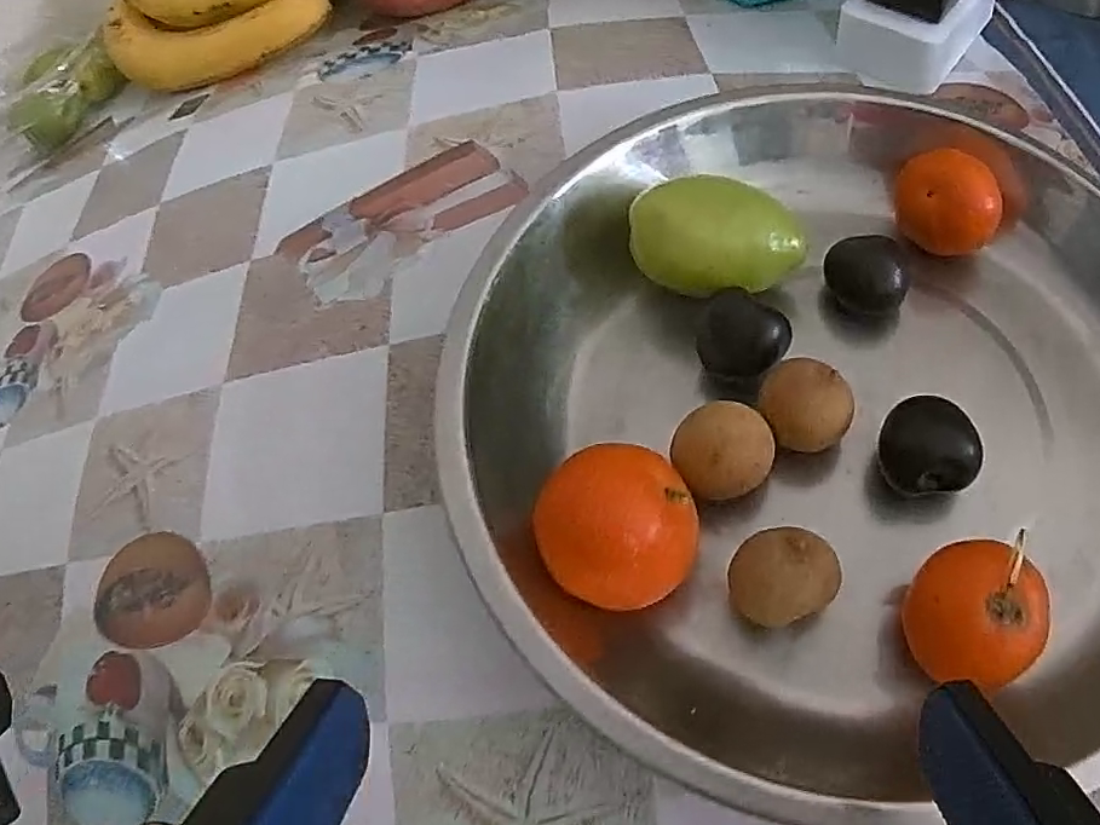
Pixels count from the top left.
- In a 1x2 grid whose cells are indexed by decreasing x, which cell contains the metal tray located at (1088,356), column 0 or column 1?
1) column 0
2) column 1
- 1
- If the metal tray located at (1088,356) were tagged 'large' and the green fruit located at (704,235) tagged 'small', would the tags be wrong?
1) yes
2) no
- 2
- Which of the metal tray located at (1088,356) or the green fruit located at (704,235) would leave more free room in a box after being packed?
1) the metal tray
2) the green fruit
- 2
